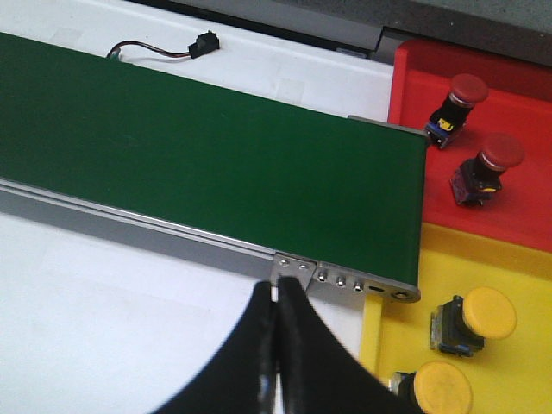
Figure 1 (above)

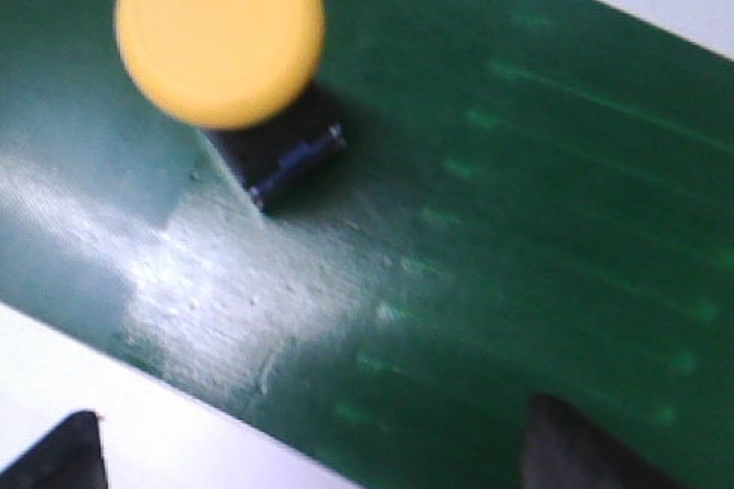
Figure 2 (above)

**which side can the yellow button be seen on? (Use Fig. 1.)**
right

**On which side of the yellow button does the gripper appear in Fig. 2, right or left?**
right

